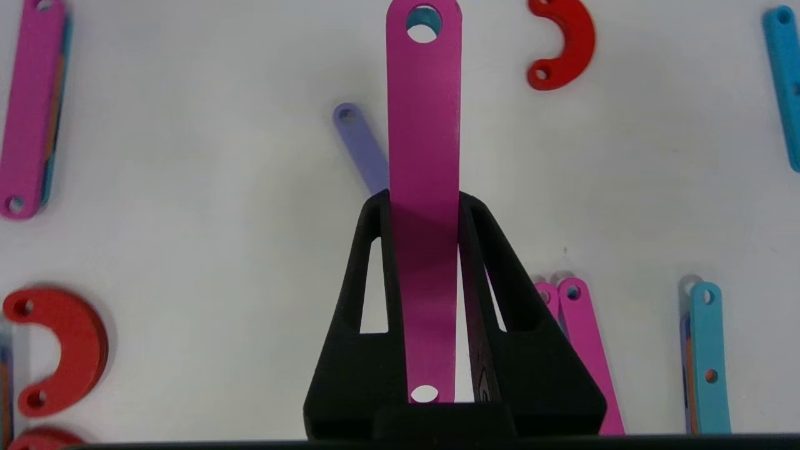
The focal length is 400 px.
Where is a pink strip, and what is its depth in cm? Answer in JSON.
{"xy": [424, 187], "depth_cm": 11.4}
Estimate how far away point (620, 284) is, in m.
0.26
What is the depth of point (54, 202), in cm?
23.2
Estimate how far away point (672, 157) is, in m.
0.27
